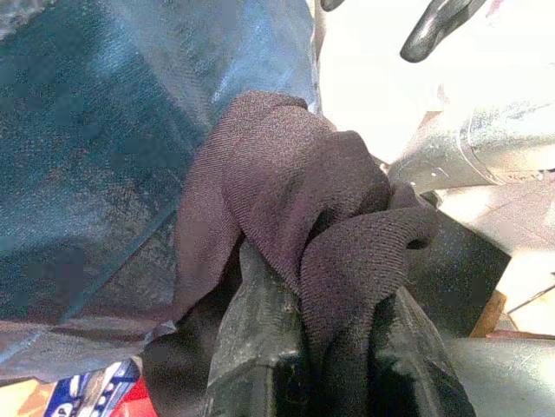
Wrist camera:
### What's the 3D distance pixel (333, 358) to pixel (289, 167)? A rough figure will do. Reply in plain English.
Roughly 0.04 meters in a straight line.

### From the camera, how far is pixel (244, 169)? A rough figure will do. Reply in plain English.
That's 0.08 meters.

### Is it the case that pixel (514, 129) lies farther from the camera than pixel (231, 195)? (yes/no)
Yes

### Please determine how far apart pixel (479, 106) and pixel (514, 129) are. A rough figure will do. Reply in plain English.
Straight line: 0.05 meters.

